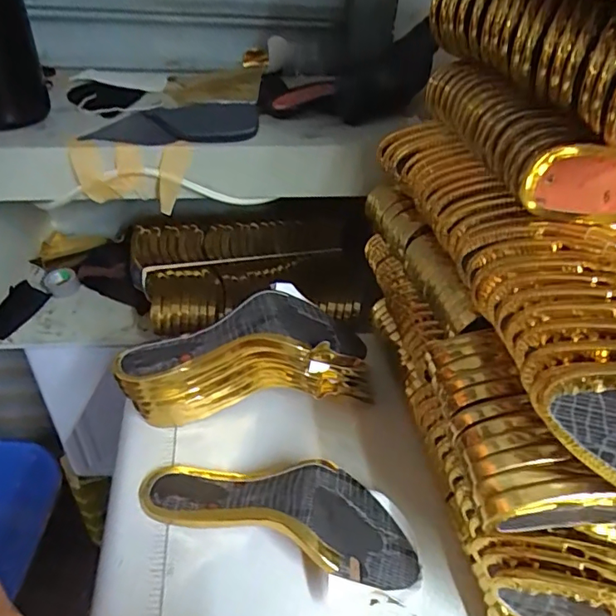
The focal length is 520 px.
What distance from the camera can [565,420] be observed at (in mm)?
261

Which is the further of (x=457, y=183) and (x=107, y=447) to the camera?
(x=107, y=447)

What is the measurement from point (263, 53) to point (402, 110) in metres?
0.25

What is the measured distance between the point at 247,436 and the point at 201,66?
538mm

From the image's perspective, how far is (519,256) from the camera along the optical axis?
32.8 cm

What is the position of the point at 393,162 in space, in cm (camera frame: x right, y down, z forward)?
(8.2, -14.0, 49.8)

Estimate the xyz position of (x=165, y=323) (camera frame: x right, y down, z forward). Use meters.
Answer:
(-0.181, 0.020, 0.659)

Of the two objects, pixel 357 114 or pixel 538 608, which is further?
pixel 357 114

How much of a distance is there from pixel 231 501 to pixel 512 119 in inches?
14.94

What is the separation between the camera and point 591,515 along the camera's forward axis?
1.021 ft

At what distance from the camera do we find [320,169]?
56.4 centimetres

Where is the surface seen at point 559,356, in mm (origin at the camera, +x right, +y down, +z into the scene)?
(131, 25, 270)

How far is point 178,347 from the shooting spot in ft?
1.69

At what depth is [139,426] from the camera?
0.54 meters

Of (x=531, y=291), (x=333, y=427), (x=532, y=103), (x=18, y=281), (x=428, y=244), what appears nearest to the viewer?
(x=531, y=291)

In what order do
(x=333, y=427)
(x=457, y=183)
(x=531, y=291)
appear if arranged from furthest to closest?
(x=333, y=427) > (x=457, y=183) > (x=531, y=291)

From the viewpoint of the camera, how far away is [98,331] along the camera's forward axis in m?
0.73

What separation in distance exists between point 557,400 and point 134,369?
1.229ft

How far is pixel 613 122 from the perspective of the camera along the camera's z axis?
0.857 feet

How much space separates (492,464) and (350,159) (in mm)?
360

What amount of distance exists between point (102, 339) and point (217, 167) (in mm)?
302

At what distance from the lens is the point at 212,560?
440mm
